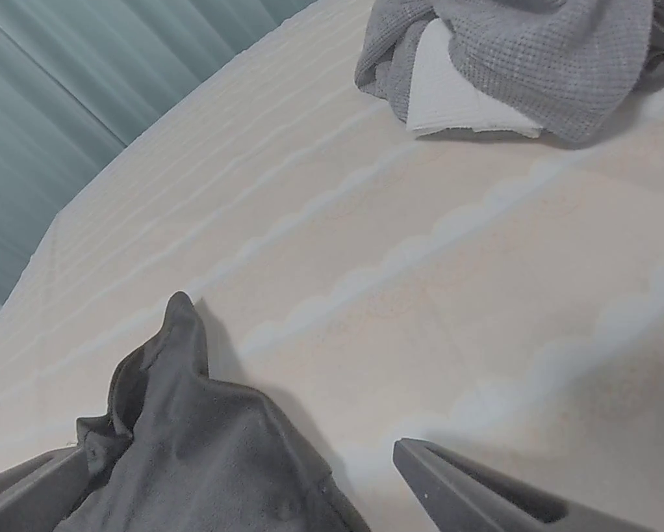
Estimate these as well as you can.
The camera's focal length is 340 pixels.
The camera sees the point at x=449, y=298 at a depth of fifteen centimetres.
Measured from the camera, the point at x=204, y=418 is fourteen centimetres away.
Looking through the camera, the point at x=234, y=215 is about twenty-seven centimetres away.
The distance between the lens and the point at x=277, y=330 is eighteen centimetres.
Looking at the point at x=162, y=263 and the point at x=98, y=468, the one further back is the point at x=162, y=263.
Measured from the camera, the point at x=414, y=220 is eighteen centimetres away.
